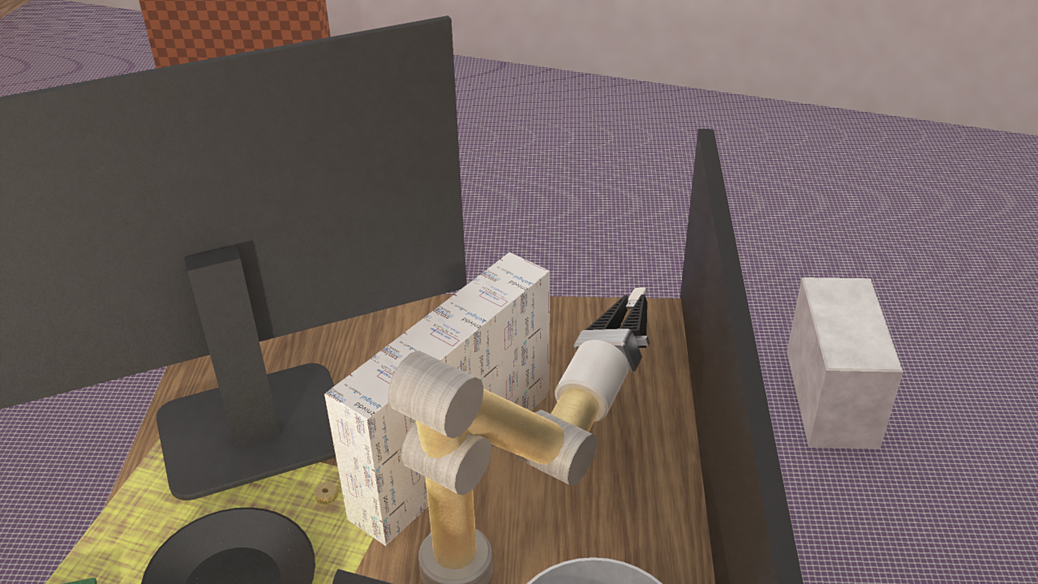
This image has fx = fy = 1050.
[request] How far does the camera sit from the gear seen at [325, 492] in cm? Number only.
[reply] 122
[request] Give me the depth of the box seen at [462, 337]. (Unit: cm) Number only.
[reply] 113
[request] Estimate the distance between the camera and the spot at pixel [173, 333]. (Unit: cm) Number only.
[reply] 116
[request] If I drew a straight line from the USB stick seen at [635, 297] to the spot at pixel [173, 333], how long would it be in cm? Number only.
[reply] 54
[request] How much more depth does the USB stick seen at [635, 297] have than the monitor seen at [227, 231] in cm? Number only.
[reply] 18
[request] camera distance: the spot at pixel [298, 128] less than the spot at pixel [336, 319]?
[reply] Yes
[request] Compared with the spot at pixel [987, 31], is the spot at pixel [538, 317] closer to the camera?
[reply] Yes
